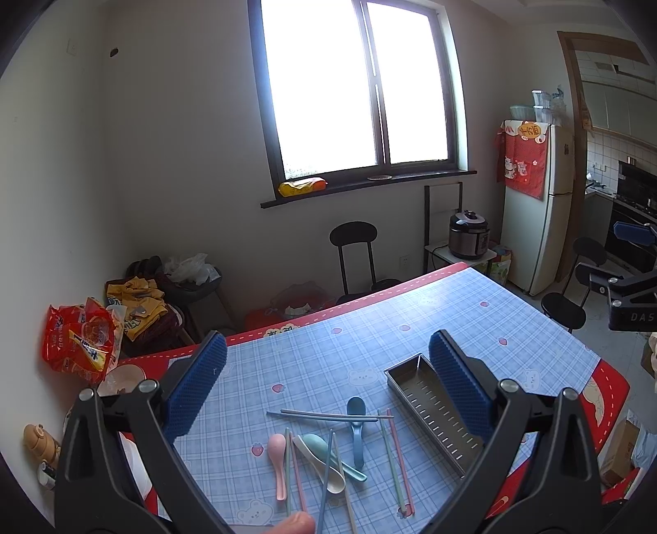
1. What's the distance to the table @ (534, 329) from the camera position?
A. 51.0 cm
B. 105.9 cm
A
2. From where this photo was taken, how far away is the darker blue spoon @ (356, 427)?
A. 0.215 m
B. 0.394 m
B
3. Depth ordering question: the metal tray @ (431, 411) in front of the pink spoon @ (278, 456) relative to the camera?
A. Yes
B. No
B
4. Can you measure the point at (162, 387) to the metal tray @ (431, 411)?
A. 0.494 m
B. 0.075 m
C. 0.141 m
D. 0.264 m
A
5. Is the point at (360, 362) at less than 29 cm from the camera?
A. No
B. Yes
A
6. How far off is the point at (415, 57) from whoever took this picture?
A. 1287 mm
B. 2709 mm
A
